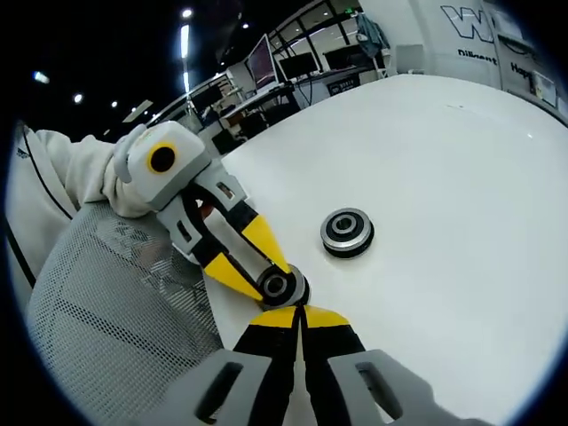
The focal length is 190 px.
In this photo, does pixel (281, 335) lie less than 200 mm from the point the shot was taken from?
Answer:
Yes
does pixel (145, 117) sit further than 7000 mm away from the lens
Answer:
No
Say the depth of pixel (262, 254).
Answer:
139 mm
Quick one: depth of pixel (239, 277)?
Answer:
128 mm
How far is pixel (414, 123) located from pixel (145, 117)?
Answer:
6552 mm
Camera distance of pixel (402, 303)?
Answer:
100 mm
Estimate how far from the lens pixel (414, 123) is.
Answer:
252 mm
